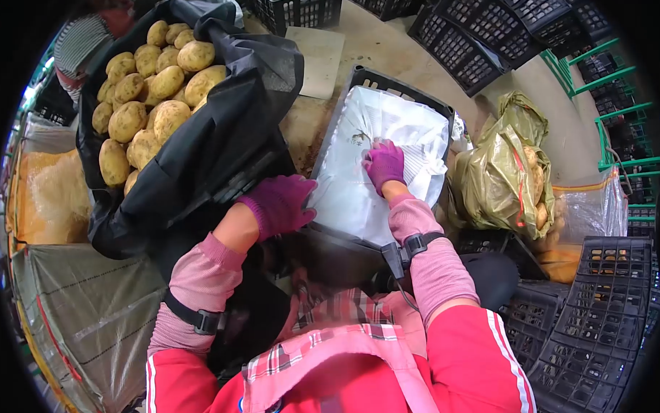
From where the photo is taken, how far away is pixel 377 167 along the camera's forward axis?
47.9 cm

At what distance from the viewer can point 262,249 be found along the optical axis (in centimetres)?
52.4

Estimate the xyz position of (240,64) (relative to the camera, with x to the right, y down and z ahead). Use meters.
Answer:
(-0.105, -0.170, 0.207)

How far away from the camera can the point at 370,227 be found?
535mm

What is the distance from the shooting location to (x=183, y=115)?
24.5cm

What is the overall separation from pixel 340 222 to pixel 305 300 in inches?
8.10

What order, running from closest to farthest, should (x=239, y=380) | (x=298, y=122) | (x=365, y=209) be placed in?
(x=239, y=380), (x=365, y=209), (x=298, y=122)

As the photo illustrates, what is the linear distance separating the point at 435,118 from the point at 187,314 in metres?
0.694

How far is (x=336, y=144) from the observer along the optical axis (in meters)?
0.572

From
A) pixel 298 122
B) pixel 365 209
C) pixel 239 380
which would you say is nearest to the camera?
pixel 239 380

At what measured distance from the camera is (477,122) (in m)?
0.866

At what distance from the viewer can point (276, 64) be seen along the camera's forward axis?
23.8 centimetres

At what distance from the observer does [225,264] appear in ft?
0.777

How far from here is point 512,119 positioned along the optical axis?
685mm

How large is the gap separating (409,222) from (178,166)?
37.4 cm

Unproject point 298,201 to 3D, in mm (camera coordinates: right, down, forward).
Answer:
(-46, -8, 322)

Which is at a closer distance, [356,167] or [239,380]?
[239,380]

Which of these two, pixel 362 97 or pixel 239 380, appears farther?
pixel 362 97

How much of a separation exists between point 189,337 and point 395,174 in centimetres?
48.7

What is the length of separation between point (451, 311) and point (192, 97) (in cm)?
50.1

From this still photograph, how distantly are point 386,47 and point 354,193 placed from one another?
2.734 ft

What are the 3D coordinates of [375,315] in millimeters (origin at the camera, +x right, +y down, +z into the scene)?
(99, 237, 434)

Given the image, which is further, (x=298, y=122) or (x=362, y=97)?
(x=298, y=122)
